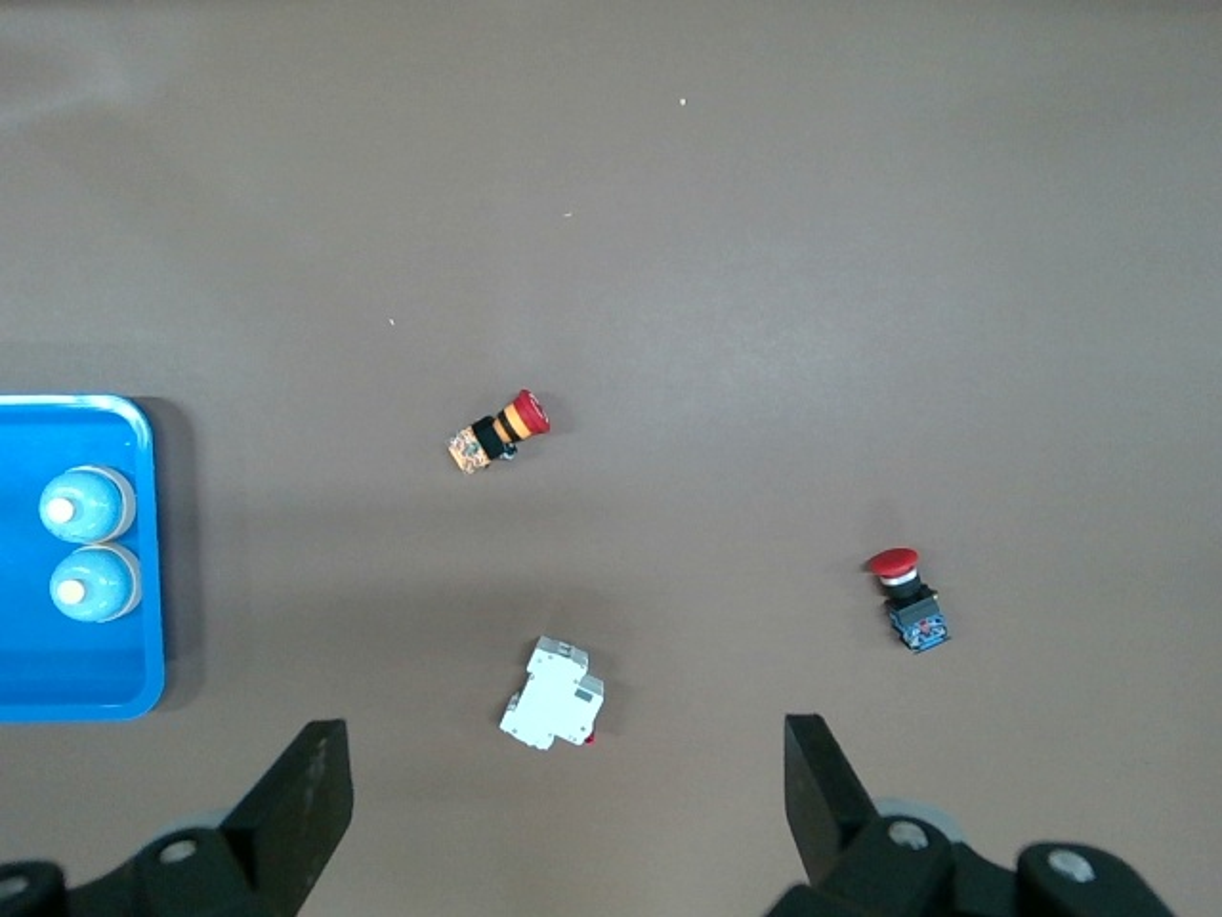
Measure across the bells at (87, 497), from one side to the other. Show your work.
True span: about 6.1 cm
Edge pixels: (87, 467), (87, 543)
Apparent span = 543 - 467 = 76 px
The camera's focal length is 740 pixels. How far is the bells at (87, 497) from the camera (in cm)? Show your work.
Depth = focal length * true span / apparent span = 740 * 6.1 / 76 = 59.4 cm
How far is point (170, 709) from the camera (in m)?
0.624
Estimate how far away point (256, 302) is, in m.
0.600
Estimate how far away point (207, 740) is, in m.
0.625
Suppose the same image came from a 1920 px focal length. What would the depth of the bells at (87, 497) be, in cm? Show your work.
Depth = focal length * true span / apparent span = 1920 * 6.1 / 76 = 154.1 cm
